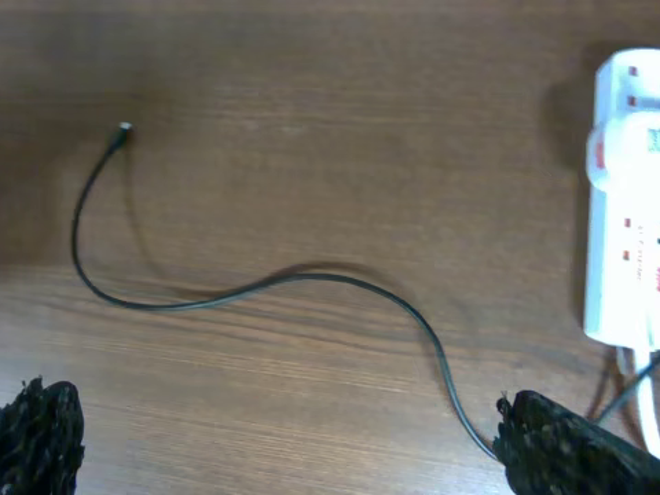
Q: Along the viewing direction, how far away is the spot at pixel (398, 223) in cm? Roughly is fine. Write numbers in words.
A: Thirty-five centimetres
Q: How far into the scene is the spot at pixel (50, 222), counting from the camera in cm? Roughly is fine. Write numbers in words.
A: Thirty-six centimetres
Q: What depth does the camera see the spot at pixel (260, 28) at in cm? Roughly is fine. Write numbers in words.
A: Thirty-eight centimetres
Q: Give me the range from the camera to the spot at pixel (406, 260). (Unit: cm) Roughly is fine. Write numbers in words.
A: Thirty-four centimetres
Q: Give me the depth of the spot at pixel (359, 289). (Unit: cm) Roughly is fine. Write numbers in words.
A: Thirty-four centimetres
